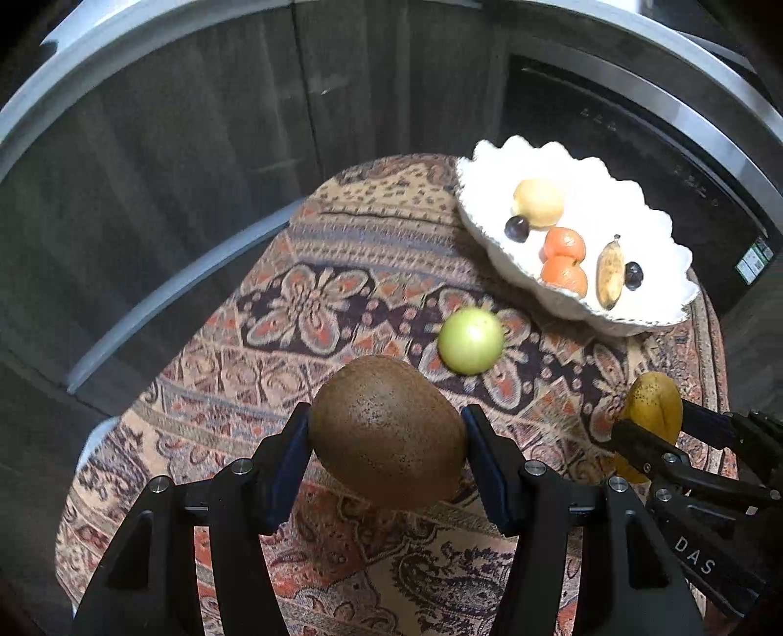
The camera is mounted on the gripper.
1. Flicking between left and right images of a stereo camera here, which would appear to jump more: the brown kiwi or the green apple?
the brown kiwi
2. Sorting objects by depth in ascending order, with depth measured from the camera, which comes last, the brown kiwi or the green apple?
the green apple
